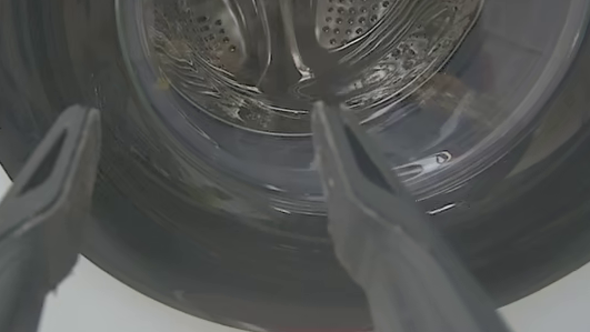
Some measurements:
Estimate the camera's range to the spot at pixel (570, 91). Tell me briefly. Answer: I'd estimate 38.6 centimeters.
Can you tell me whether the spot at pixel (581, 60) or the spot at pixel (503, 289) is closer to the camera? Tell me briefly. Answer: The spot at pixel (581, 60) is closer.
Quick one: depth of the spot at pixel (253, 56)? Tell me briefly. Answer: I'd estimate 41.1 centimeters.
